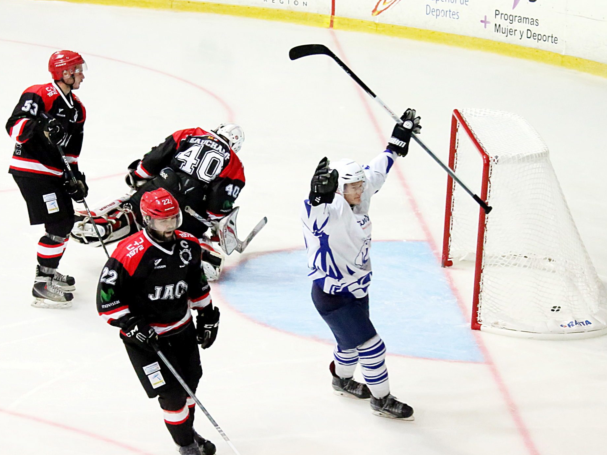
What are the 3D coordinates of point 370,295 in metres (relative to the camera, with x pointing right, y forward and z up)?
(0.38, 11.38, -0.39)

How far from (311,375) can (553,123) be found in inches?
354

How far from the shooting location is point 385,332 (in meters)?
10.6

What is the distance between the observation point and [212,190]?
430 inches

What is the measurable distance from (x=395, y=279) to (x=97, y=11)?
14.7m

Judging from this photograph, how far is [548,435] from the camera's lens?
8.83 m

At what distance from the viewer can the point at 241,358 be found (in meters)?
9.93

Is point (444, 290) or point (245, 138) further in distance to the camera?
point (245, 138)

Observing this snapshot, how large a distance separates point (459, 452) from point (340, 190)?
123 centimetres

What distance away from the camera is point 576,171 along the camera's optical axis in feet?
52.1

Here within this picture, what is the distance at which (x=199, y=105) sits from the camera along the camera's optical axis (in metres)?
18.7

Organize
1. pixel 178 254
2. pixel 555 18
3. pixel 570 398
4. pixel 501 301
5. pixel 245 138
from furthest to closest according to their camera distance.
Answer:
pixel 555 18 > pixel 245 138 > pixel 501 301 > pixel 570 398 > pixel 178 254

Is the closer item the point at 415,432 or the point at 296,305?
the point at 415,432

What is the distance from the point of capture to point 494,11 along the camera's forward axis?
22520 millimetres

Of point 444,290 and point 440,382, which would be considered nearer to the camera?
point 440,382

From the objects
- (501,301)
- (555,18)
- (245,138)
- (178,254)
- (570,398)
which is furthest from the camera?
(555,18)

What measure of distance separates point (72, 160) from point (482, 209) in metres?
2.21

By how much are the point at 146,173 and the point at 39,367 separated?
1909 millimetres

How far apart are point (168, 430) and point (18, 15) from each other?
17.6 metres

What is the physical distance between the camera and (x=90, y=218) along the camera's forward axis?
1140 cm

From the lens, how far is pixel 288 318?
1086cm

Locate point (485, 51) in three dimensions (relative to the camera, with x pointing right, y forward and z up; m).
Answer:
(2.09, 22.96, 2.02)

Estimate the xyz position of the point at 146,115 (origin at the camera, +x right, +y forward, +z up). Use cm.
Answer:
(-141, 1805, 101)
